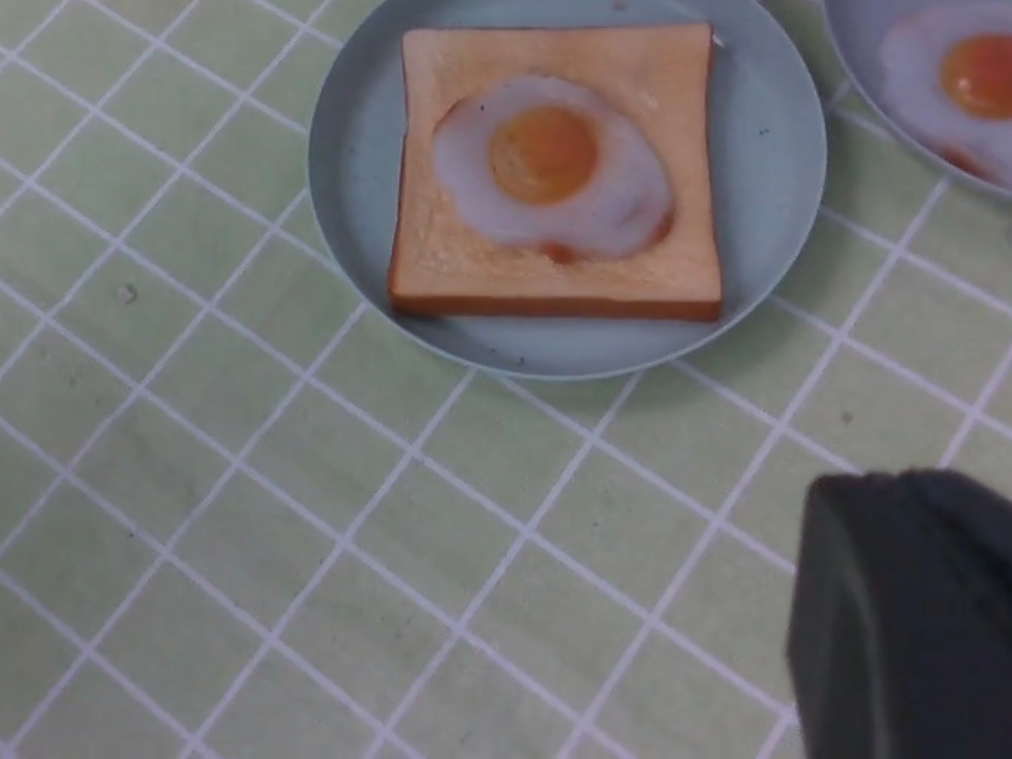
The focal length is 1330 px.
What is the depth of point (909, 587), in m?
0.092
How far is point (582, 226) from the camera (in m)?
0.471
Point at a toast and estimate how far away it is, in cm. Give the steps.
Location: (642, 64)
Endpoints: (401, 172), (709, 172)
Size in the image = 709 - 401 = 308 px
Real size ≈ 11.2 cm
Distance = focal length * real size / size in the image = 1330 * 11.2 / 308 = 48.4 cm
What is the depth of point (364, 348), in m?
0.492
